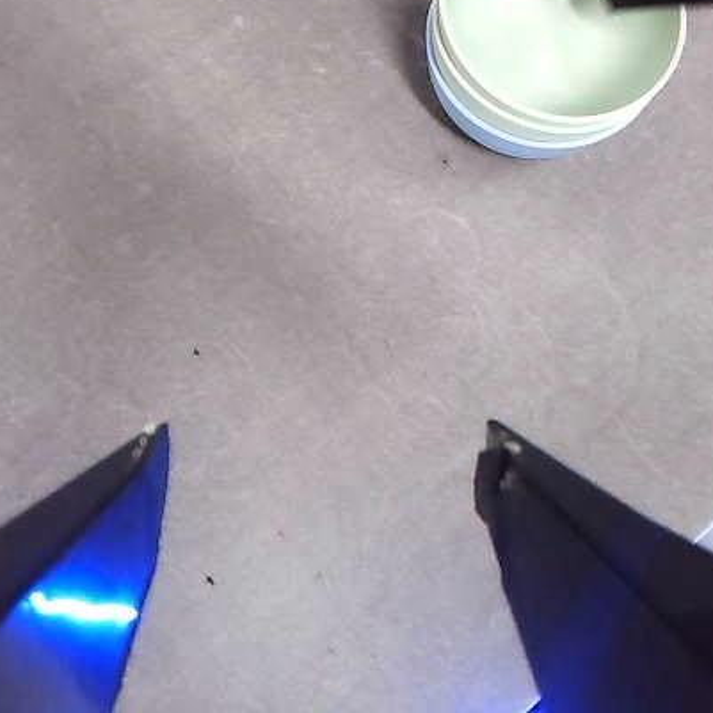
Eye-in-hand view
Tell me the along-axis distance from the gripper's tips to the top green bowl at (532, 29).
41.6 centimetres.
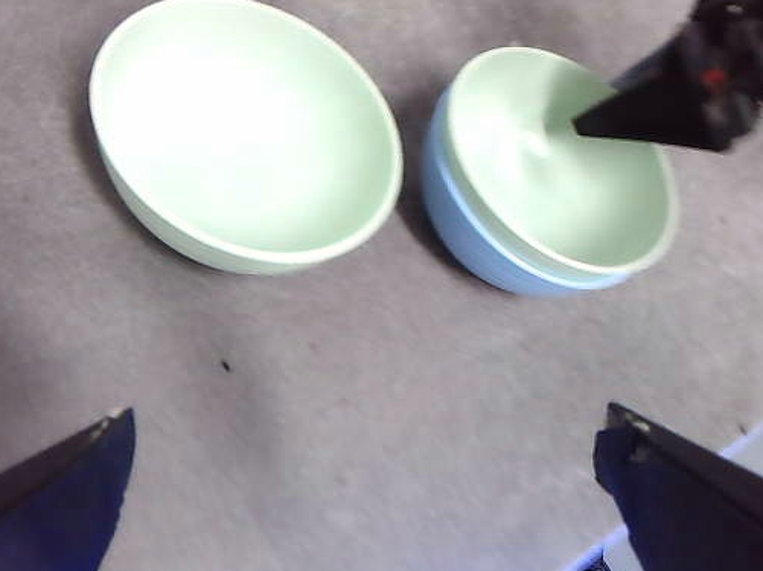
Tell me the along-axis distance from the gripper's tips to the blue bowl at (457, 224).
22.2 centimetres.
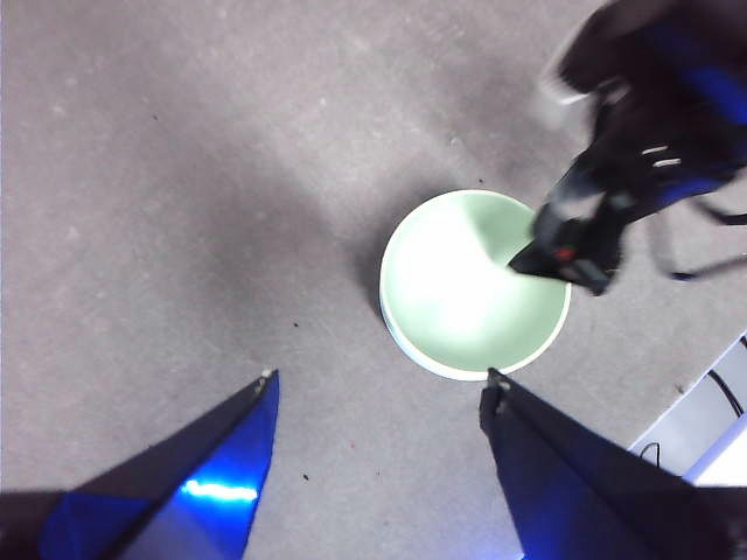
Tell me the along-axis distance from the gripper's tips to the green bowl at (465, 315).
29.9 centimetres.
